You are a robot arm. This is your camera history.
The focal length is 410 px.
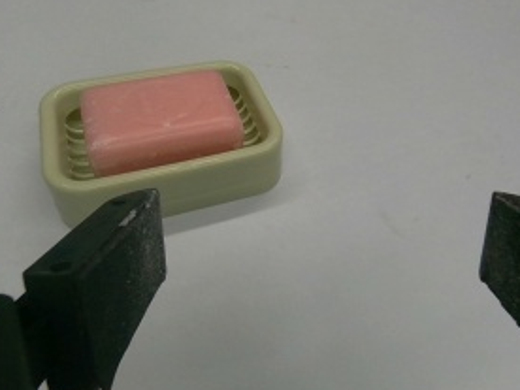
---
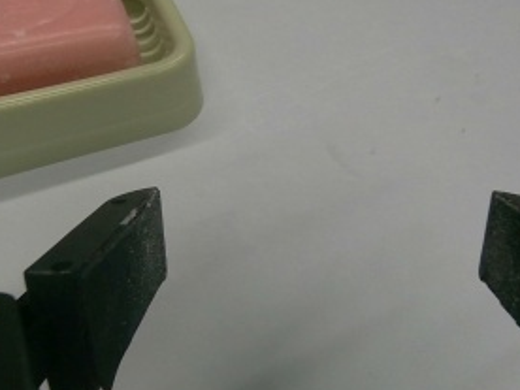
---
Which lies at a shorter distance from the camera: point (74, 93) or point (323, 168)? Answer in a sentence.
Of point (74, 93) and point (323, 168), the one in front from the camera's view is point (74, 93).
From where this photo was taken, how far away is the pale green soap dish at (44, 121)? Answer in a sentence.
Along the camera's viewing axis, the pale green soap dish at (44, 121) is 15.7 centimeters out.
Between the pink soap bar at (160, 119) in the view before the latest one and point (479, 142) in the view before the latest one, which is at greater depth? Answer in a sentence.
Ranking the pink soap bar at (160, 119) in the view before the latest one and point (479, 142) in the view before the latest one by depth, the farther comes out as point (479, 142) in the view before the latest one.
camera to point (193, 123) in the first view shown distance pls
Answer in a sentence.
Point (193, 123) in the first view shown is at a depth of 20.8 centimeters.
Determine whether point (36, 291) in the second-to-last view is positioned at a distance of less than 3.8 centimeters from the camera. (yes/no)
no
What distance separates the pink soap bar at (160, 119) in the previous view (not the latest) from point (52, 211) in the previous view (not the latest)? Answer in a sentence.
The real-world distance between the pink soap bar at (160, 119) in the previous view (not the latest) and point (52, 211) in the previous view (not the latest) is approximately 7.8 centimeters.
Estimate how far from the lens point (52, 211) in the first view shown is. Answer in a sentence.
Point (52, 211) in the first view shown appears at a camera distance of 22.2 centimeters.
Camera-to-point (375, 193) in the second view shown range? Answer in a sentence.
Looking through the camera, point (375, 193) in the second view shown is about 17.6 centimeters away.
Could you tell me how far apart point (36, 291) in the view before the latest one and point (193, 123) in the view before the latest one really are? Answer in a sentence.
Going straight from point (36, 291) in the view before the latest one to point (193, 123) in the view before the latest one covers 15.1 centimeters.
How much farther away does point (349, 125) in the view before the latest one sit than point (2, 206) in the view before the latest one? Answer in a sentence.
From the camera, point (349, 125) in the view before the latest one is more distant than point (2, 206) in the view before the latest one by 5.7 centimeters.
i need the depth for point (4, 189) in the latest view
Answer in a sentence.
Relative to the camera, point (4, 189) in the latest view sits at a depth of 16.6 centimeters.
